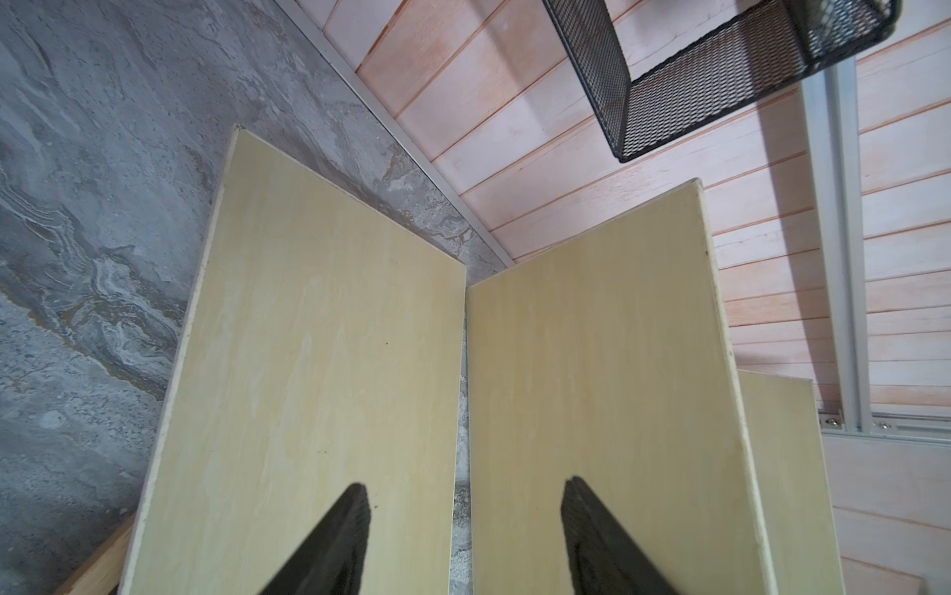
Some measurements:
> how far the board located at (x=312, y=399) from gripper fingers
Approx. 8.0 inches
